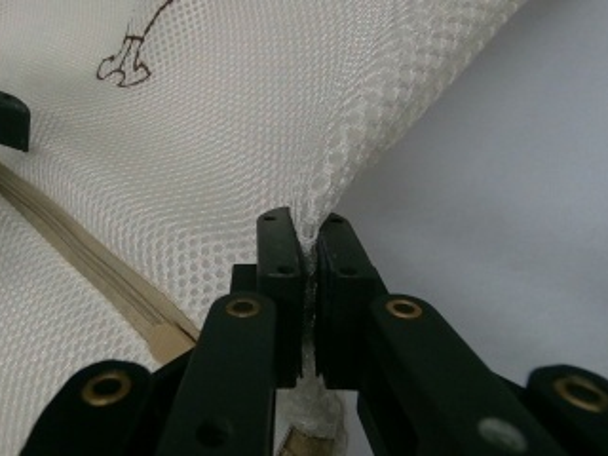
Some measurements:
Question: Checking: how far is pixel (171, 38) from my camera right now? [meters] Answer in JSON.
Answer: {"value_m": 0.209}

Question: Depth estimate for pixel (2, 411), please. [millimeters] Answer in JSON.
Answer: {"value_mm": 119}

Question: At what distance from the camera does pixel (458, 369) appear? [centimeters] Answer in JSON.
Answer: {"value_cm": 6.0}

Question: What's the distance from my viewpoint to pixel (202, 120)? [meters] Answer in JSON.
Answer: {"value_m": 0.187}

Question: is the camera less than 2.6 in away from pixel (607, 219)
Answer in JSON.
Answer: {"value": false}

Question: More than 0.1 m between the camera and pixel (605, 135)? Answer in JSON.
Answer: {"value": true}

